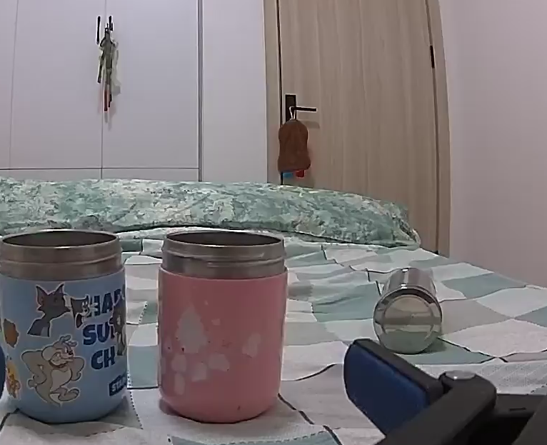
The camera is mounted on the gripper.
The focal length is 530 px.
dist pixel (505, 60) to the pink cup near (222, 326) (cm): 219.8
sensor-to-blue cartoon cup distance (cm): 28.2
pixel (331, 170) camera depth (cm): 243.8
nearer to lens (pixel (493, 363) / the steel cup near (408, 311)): pixel (493, 363)
